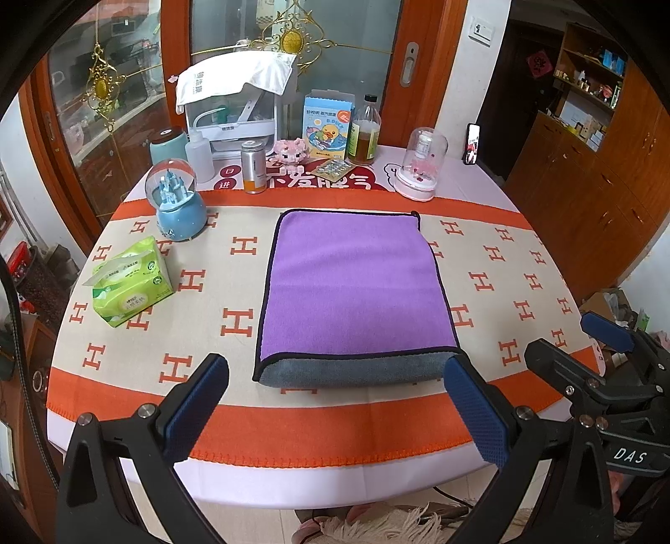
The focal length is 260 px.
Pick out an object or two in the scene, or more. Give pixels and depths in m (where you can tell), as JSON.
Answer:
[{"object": "tablecloth", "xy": [502, 285], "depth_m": 0.447}, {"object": "purple towel", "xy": [351, 288], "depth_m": 0.397}, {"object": "green tissue pack", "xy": [132, 282], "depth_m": 0.294}, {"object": "blue snow globe", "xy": [178, 205], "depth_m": 0.375}, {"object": "pink glass dome", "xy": [421, 167]}]

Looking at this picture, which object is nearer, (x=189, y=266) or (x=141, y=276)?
(x=141, y=276)

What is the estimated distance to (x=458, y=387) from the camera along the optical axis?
96mm

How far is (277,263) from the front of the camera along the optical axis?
41.0cm

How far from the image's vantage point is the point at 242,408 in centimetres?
27.9

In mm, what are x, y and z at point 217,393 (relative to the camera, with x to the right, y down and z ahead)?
(-49, 46, 93)

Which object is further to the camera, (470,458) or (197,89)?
(197,89)

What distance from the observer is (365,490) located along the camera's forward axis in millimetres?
231

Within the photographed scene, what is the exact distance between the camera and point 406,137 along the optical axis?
0.77 meters

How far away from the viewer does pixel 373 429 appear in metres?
0.28

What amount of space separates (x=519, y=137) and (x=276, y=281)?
118.74 inches

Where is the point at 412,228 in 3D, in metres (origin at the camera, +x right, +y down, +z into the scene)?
(0.159, -0.110, 0.494)

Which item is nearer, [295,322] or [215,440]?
[215,440]

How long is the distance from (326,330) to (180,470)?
28.0 cm

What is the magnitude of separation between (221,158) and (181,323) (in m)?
0.52

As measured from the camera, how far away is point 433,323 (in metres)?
0.38

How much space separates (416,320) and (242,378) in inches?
10.30

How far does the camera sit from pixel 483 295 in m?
0.42
